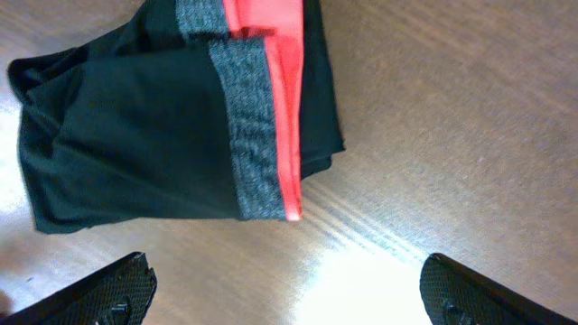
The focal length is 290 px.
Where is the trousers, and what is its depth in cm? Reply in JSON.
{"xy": [135, 154], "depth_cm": 22.7}
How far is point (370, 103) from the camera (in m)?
0.235
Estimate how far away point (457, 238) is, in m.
0.246
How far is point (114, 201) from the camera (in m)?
0.242
